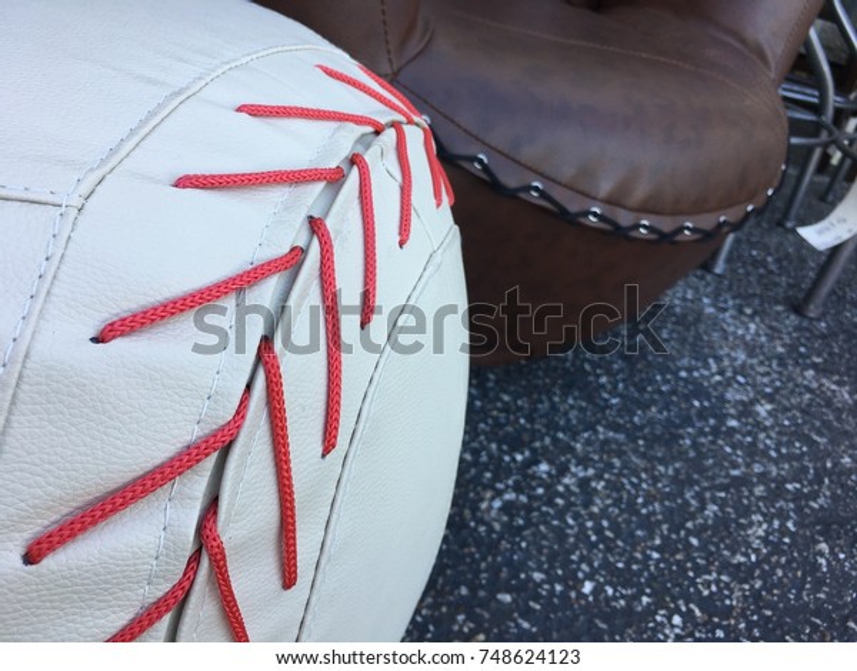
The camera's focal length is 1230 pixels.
What distance is the black zigzag cord trim at (x=592, y=213) from the camera at? -> The black zigzag cord trim at (x=592, y=213) sits about 1.48 meters away.
